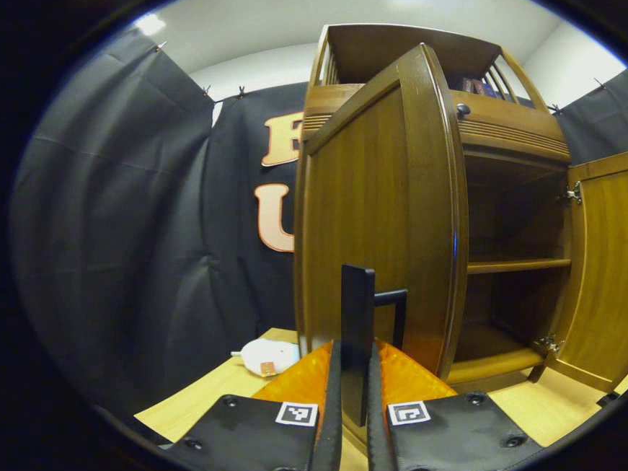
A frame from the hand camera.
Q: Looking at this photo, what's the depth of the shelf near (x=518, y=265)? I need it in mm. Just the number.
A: 296
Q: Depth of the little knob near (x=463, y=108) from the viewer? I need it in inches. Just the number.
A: 11.7
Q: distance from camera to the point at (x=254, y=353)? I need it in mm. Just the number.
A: 548
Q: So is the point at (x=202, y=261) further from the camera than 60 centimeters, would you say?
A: yes
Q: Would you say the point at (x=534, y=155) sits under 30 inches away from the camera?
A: yes
